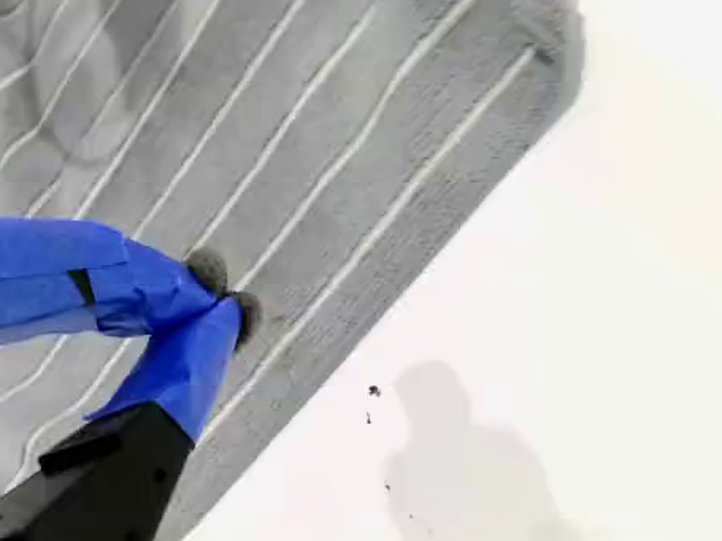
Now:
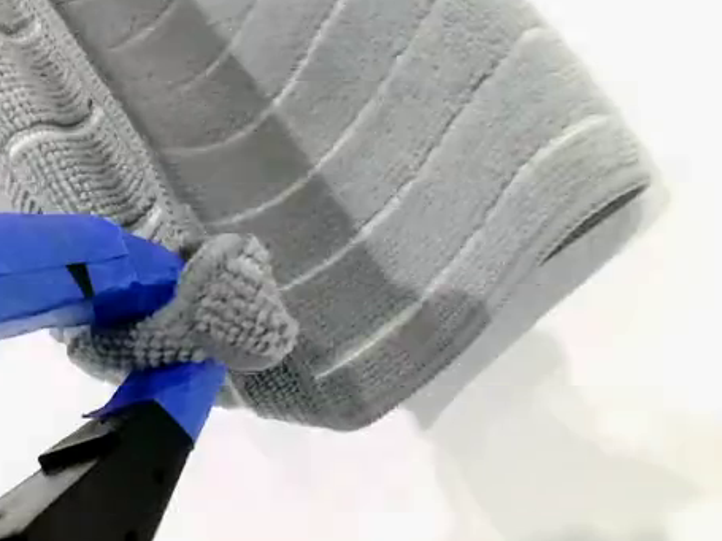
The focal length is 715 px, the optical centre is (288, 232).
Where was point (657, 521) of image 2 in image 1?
out of view
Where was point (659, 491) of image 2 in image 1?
out of view
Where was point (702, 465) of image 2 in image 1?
out of view
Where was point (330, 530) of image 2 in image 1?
out of view
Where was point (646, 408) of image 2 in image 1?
out of view
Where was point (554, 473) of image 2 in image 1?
out of view
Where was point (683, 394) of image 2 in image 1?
out of view
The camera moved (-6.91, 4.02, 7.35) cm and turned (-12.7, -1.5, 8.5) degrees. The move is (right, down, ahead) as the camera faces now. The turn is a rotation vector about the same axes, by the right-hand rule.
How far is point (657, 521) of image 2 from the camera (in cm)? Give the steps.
Same point in image 1: out of view, so can't triangulate
Depth ≈ 18.4 cm
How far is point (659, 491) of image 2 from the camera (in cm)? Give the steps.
Same point in image 1: out of view, so can't triangulate
Depth ≈ 18.3 cm
